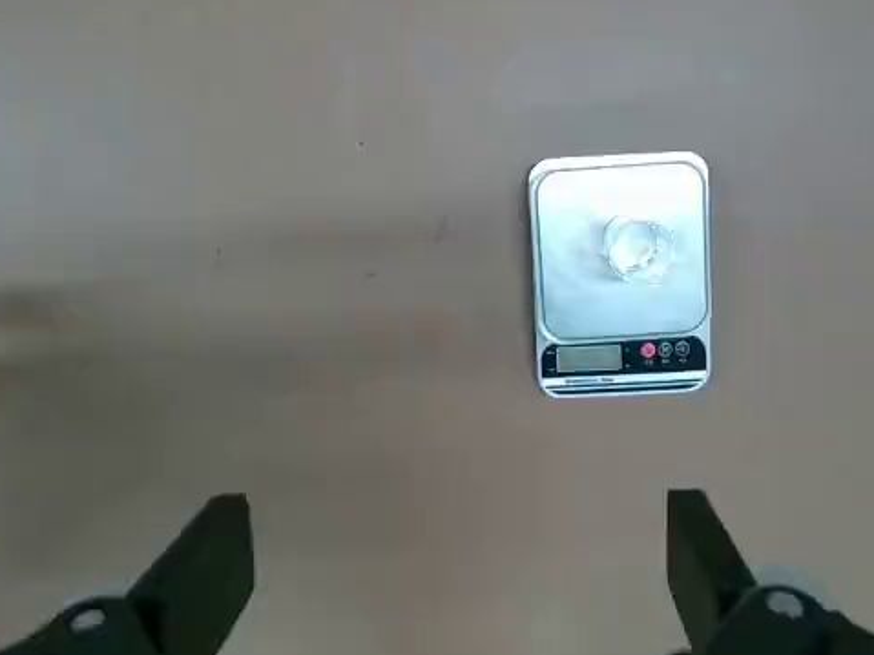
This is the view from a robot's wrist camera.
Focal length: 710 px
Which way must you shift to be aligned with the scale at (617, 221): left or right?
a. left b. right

b.

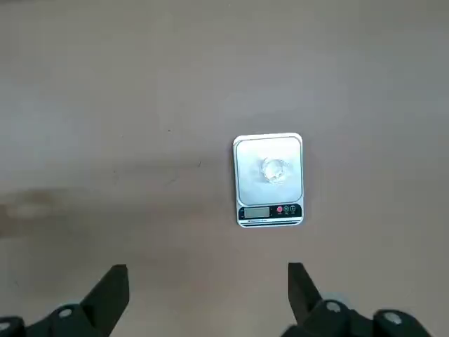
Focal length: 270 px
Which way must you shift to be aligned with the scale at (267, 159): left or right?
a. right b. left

a.

